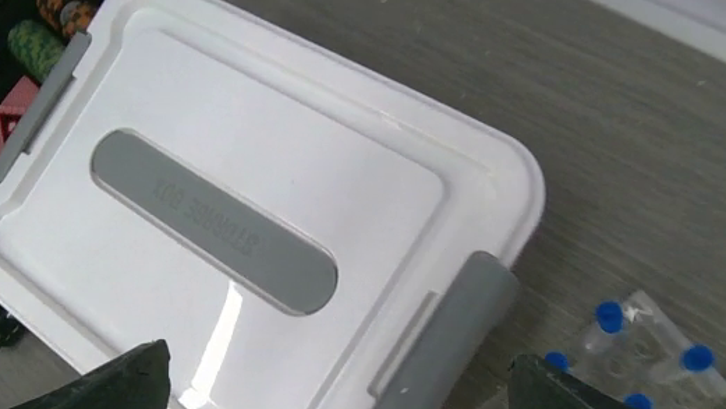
> State the lateral offset of the lid at column 243, row 208 with respect to the gripper tips.
Options: 51 mm left | 51 mm right
51 mm left
> Going 72 mm along the direction the fingers point: short of the lid at column 243, row 208 still?
Options: Yes | No
Yes
> Work out how far left or right the grey latch at column 477, row 299 is from the claw.
Options: 60 mm right | 60 mm left
60 mm right
> In the approach direction, what's the distance between the fingertips and the grey latch at column 477, row 299?
Options: 41 mm | 85 mm | 375 mm | 179 mm
85 mm
